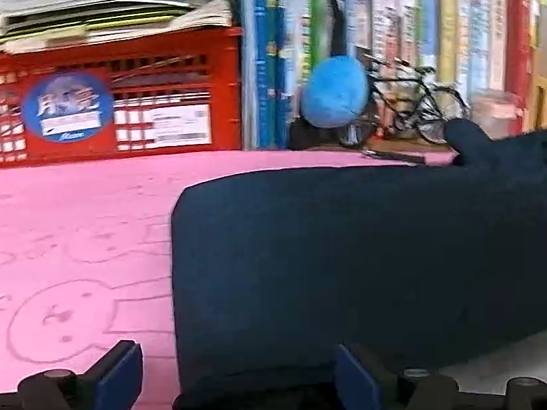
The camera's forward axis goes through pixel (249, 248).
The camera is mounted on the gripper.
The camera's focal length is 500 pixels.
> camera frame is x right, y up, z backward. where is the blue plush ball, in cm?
8.9, 13.6, -47.3
